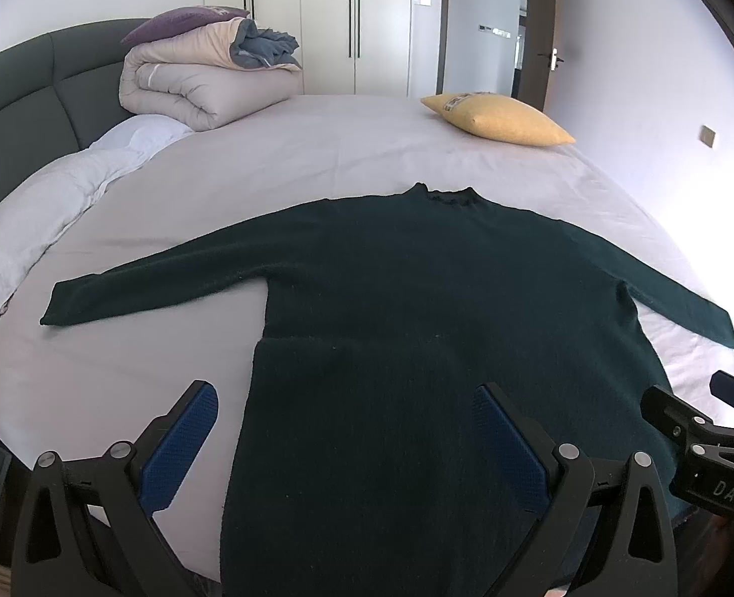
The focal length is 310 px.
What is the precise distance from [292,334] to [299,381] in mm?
57

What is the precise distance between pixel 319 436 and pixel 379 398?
2.35 inches

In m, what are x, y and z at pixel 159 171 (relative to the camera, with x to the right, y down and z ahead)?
(-0.566, -0.354, 0.665)

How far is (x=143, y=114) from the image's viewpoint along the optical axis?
2.962 feet

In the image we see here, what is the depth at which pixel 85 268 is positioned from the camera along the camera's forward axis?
38.4 cm

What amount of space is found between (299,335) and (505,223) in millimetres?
375

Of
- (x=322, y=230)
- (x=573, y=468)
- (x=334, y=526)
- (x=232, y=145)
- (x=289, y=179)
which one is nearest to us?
(x=573, y=468)

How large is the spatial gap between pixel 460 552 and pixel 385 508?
0.069 m

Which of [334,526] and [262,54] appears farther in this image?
[262,54]

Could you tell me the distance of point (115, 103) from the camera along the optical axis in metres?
0.827

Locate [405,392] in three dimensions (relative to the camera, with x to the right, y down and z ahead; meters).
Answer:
(0.033, 0.081, 0.260)

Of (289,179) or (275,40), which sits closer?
(289,179)

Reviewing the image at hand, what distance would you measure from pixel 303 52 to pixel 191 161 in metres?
1.825

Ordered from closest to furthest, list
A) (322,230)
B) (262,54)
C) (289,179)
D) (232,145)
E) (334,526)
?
1. (334,526)
2. (322,230)
3. (289,179)
4. (232,145)
5. (262,54)

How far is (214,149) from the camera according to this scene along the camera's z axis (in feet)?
2.472

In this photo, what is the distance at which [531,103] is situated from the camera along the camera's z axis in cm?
210.4

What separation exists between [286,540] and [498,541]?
0.506 feet

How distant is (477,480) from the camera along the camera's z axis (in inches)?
7.97

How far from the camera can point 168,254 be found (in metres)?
0.385

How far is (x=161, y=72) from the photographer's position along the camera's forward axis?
0.793 meters

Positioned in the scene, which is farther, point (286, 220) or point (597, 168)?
point (597, 168)

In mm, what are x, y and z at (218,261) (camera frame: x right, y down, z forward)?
(-191, -48, 368)

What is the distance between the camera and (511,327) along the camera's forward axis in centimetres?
31.5
